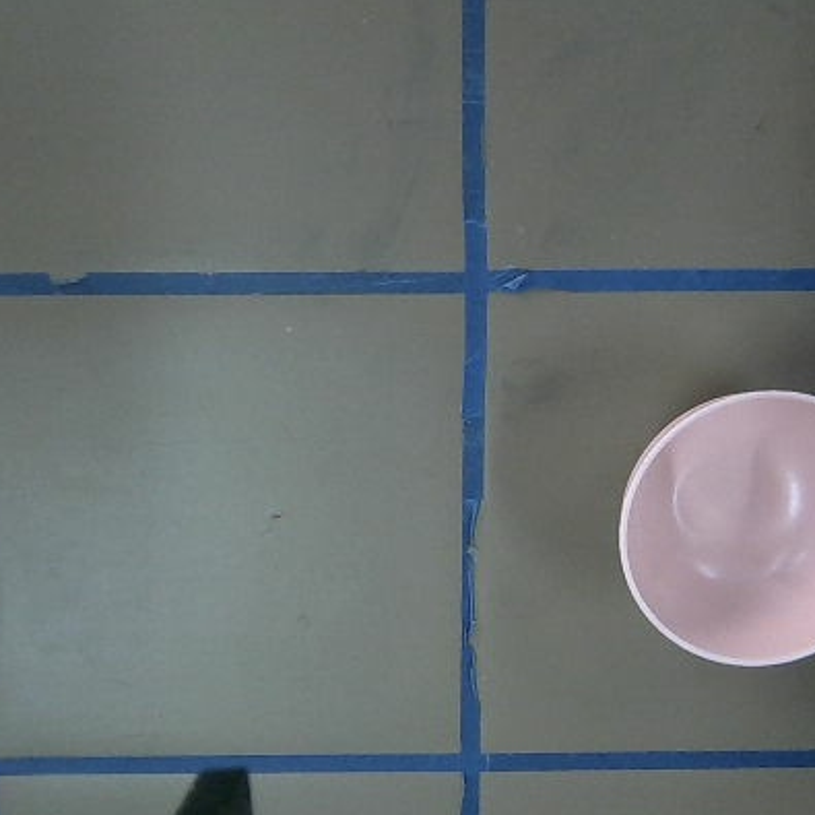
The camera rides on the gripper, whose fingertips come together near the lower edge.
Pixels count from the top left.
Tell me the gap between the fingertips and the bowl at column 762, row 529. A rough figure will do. The bowl at column 762, row 529 is 0.32 m away.
